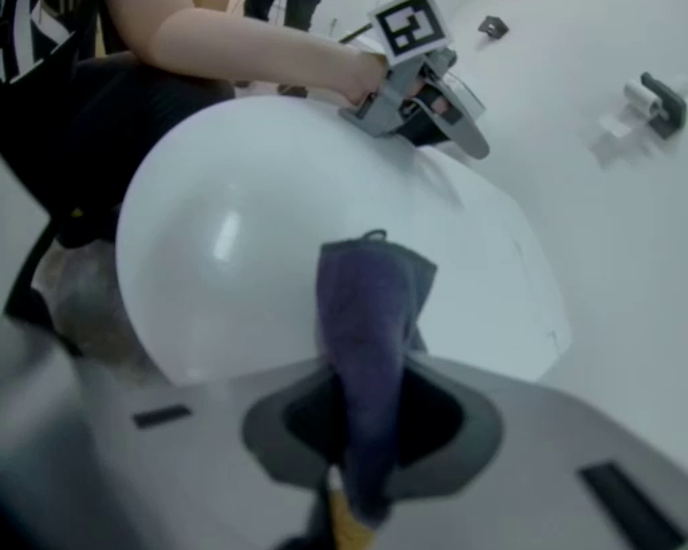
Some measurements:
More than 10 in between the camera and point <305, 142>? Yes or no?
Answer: no
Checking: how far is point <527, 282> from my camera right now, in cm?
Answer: 26.0 cm
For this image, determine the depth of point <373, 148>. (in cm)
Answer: 20.7 cm
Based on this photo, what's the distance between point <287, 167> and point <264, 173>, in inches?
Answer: 0.8 in
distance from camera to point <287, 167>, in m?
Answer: 0.150 m
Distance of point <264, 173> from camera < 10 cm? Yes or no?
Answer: no
